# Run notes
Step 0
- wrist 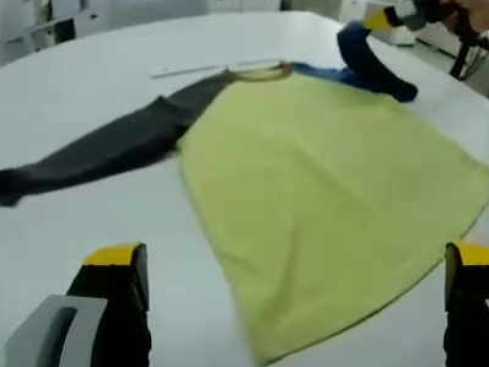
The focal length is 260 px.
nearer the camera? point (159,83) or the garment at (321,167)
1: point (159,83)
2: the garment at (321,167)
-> 2
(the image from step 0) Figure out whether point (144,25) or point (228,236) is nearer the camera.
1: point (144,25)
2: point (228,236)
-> 2
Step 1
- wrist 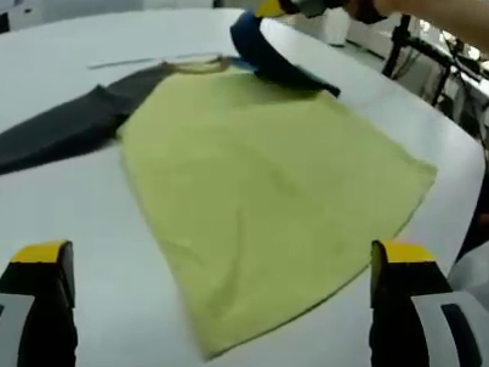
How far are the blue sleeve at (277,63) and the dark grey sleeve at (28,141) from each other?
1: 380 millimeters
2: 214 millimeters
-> 1
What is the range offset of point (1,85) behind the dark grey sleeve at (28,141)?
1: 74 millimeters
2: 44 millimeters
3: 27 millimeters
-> 1
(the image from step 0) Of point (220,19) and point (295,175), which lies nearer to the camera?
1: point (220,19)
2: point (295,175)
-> 2
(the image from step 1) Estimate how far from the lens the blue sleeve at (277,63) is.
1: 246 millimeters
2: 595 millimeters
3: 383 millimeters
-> 3
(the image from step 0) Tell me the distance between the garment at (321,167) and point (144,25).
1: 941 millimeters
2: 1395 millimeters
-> 1
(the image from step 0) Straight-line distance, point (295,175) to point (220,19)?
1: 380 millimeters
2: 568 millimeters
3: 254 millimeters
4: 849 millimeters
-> 4
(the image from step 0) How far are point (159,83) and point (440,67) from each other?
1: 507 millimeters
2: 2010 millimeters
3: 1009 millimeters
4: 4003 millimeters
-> 4
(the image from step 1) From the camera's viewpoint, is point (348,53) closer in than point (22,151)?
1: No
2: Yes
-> 1
